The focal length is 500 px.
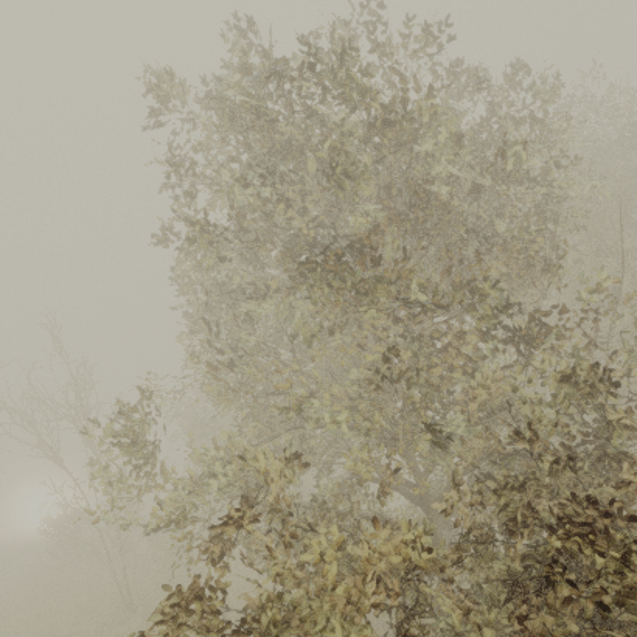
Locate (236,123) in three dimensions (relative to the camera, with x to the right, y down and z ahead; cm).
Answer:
(-105, -256, 705)

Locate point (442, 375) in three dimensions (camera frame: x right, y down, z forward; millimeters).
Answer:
(1957, 906, 7590)

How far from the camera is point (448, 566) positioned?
483 centimetres

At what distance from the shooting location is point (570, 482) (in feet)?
20.3

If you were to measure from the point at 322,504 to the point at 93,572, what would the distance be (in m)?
21.6

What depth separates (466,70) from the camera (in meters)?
9.91

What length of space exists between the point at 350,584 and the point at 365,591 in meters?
0.37

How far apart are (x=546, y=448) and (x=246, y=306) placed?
4.67 metres

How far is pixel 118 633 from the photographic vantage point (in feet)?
54.0

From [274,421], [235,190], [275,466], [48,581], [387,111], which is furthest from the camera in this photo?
[48,581]

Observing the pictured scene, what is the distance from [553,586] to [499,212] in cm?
609

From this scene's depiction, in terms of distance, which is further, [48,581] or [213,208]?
[48,581]

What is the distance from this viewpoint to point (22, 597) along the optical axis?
22321mm

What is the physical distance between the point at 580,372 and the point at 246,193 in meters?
4.35

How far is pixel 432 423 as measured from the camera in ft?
16.2

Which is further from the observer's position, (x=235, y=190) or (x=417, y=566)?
(x=235, y=190)

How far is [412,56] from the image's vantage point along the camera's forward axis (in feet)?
24.3

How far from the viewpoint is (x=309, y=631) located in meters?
4.34

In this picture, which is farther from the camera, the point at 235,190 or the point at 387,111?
the point at 235,190

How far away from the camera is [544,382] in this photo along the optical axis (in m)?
5.58

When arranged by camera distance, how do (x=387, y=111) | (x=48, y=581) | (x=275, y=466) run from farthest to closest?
1. (x=48, y=581)
2. (x=387, y=111)
3. (x=275, y=466)
